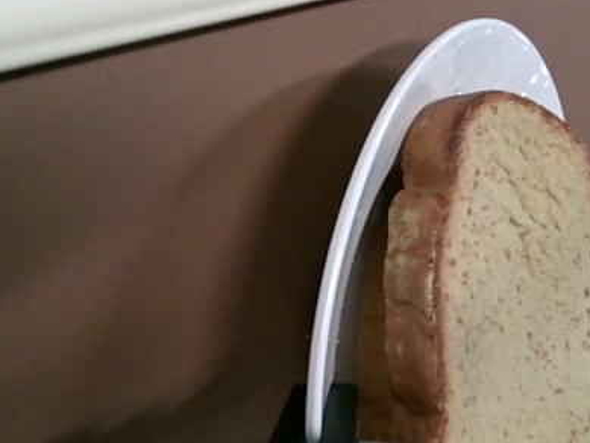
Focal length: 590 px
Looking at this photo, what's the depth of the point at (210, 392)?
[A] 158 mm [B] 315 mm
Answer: [A] 158 mm
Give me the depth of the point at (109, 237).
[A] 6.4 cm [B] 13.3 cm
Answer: [B] 13.3 cm
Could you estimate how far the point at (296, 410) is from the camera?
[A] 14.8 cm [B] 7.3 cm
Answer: [A] 14.8 cm
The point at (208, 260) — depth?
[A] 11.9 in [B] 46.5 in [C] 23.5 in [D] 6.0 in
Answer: [D] 6.0 in
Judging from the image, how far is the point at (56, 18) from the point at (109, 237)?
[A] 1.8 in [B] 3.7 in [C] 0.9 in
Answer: [A] 1.8 in
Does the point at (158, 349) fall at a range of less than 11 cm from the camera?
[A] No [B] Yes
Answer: [A] No
